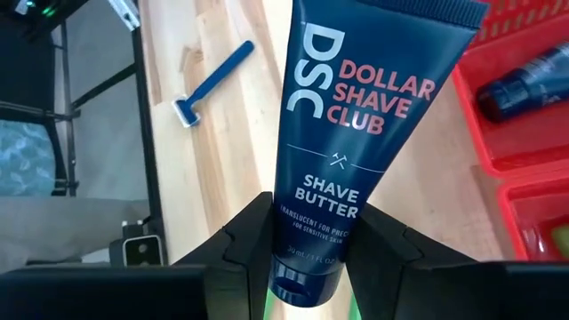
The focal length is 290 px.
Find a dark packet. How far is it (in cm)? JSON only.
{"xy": [524, 84], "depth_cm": 18.2}
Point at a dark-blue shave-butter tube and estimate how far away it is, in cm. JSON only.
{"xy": [356, 133], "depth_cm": 7.3}
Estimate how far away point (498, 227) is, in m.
0.203
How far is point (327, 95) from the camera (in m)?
0.072
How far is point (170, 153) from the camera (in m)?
0.354
